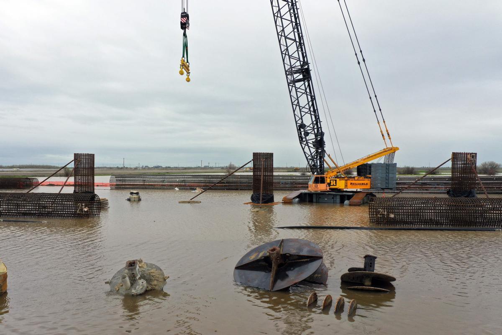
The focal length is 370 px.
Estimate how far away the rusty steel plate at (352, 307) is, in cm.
602.3
